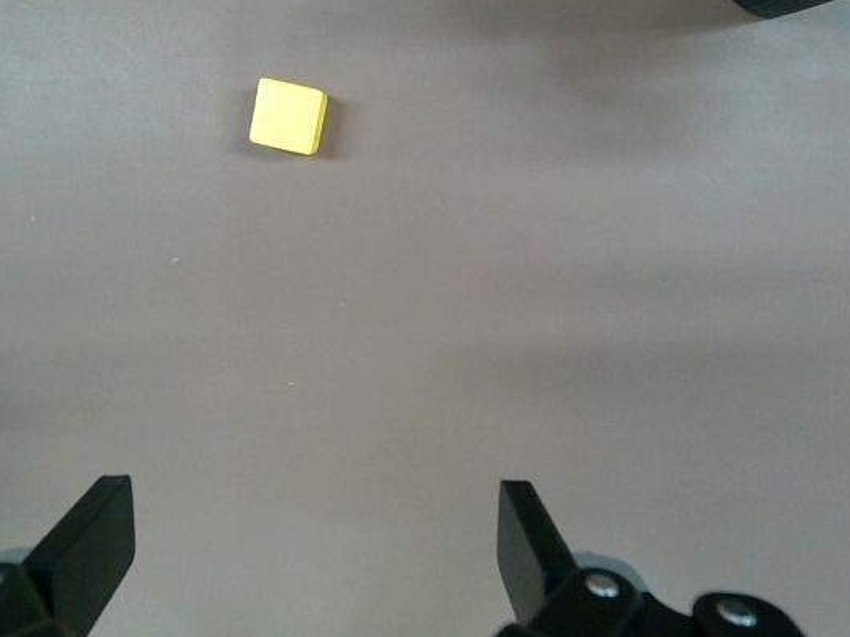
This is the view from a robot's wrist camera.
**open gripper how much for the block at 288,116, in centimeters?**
5.6 centimeters

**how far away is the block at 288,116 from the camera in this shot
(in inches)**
18.9 inches

